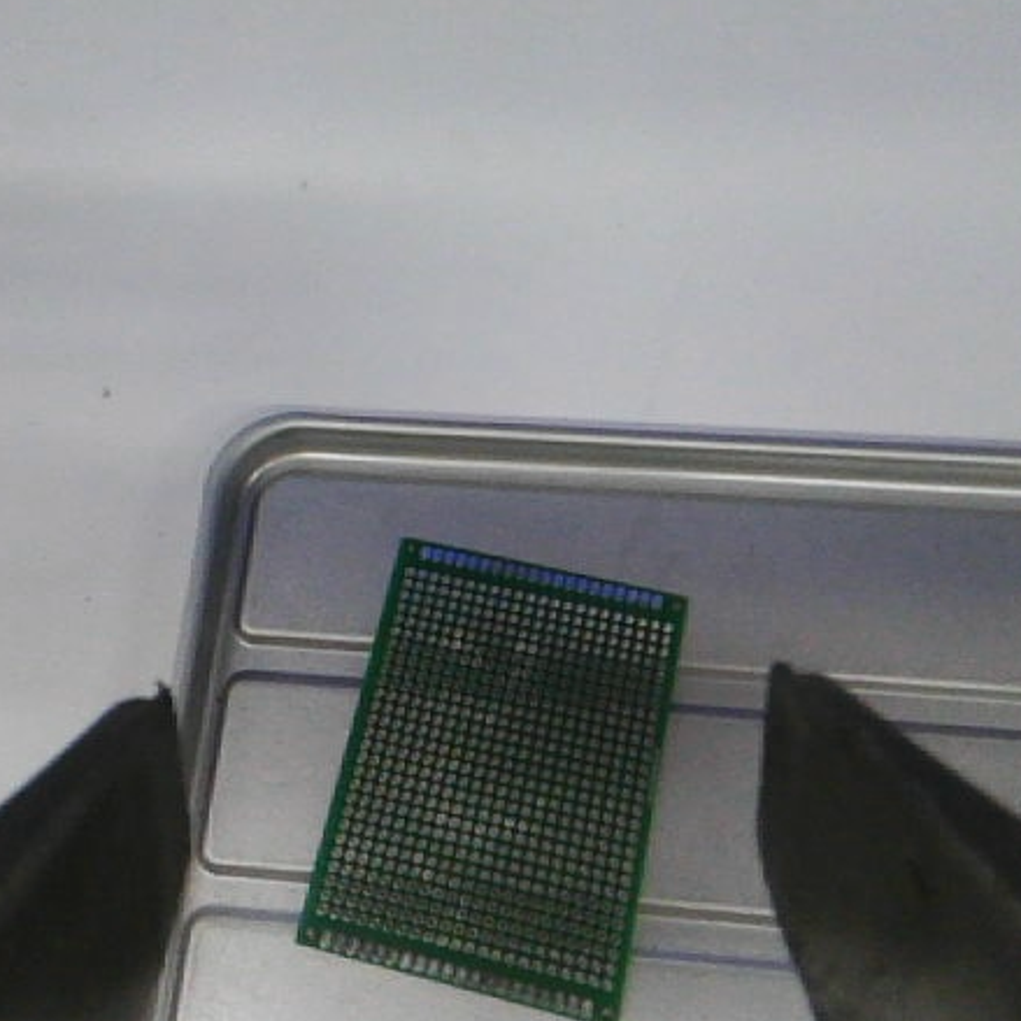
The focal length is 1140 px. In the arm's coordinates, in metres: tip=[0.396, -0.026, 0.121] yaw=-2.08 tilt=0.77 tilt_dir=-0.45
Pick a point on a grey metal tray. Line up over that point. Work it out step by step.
Grey metal tray: pixel (1005, 598)
Going straight down, the gripper lands at: (513, 857)
Offset right in the picture: about 0.100 m
Offset up in the picture: about 0.047 m
Picture right, in the arm's axes = (cos(yaw), sin(yaw)) = (cos(-2.08), sin(-2.08)) = (-0.487, -0.873)
Picture up, in the arm's axes = (-sin(yaw), cos(yaw)) = (0.873, -0.487)
Move = offset right * picture right + offset up * picture up = 0.100 * (-0.487, -0.873) + 0.047 * (0.873, -0.487) = (-0.008, -0.110) m
Target = tip + move = (0.396, -0.026) + (-0.008, -0.110) = (0.388, -0.136) m
Distance to move = sqrt((-0.008)^2 + (-0.110)^2) = 0.110 m
Lined up before moving (within 0.02 m)? 0.110 >= 0.02, so no
